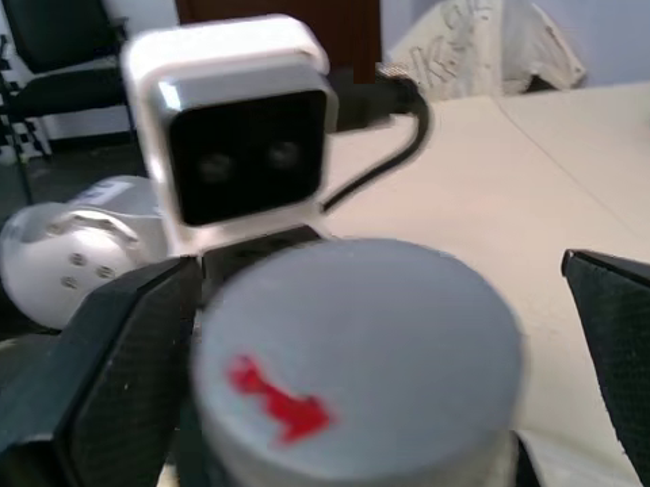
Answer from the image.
<question>need distance the lid at (x=356, y=349) to the spot at pixel (x=121, y=364)
Measure in inches.</question>
<answer>It comes to 1.2 in.</answer>
<question>So which is further, the spot at pixel (x=494, y=402) or the spot at pixel (x=186, y=110)?</question>
<answer>It would be the spot at pixel (x=186, y=110).</answer>
<question>Now determine: the spot at pixel (x=228, y=180) or the lid at (x=356, y=349), which is farther from the camera?</question>
<answer>I'd go with the spot at pixel (x=228, y=180).</answer>
